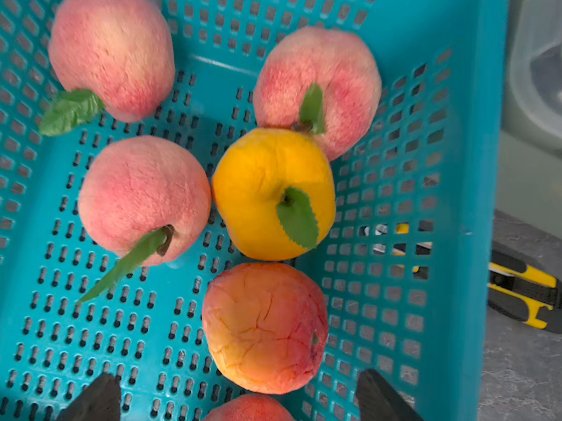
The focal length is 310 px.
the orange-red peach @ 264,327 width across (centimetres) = 7.0
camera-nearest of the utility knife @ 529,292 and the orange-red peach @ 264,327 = orange-red peach
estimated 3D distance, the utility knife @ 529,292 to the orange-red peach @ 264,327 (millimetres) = 215
